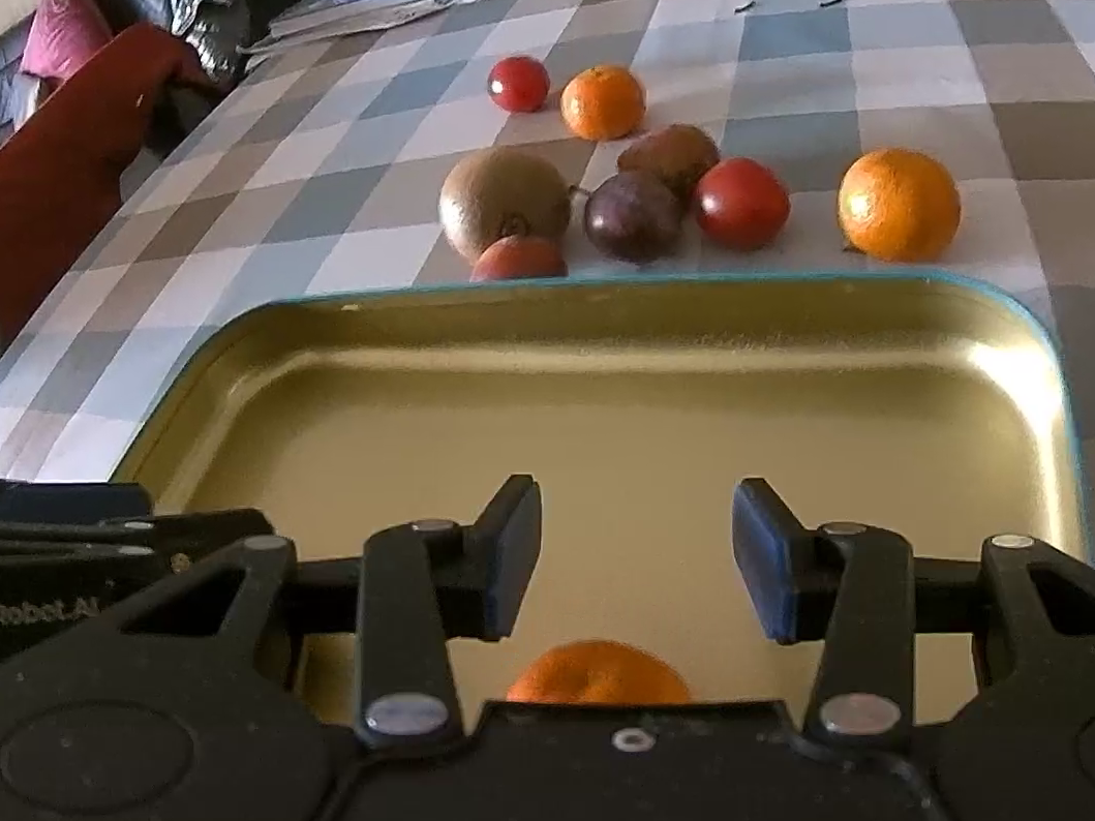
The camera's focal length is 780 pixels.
To lose sight of the gold tray at (908, 403) as quickly as possible by panning, which way should the camera go, right or left? left
To keep the part of the gold tray at (908, 403) in the shot while discarding one half, left or right, which half goes? left
